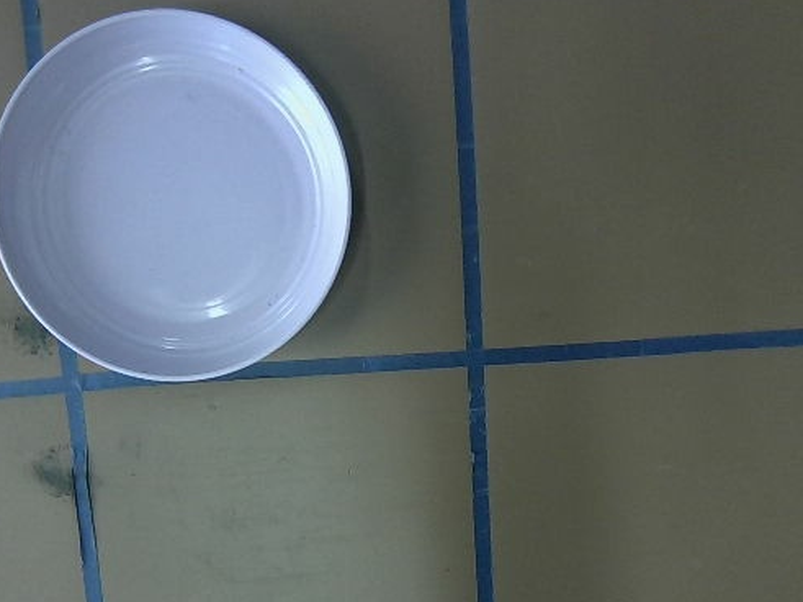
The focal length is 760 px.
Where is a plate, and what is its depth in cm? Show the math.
Location: (172, 188)
Edges: (39, 64), (301, 327)
Size in pixels = √((301 - 39)² + (327 - 64)²) = 371 px
Real size ≈ 19.7 cm
Depth = focal length × real size / size in pixels = 760 × 19.7 / 371 = 40.4 cm
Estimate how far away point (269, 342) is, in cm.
42.6
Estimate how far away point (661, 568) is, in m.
0.46
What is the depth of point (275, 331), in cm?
42.8
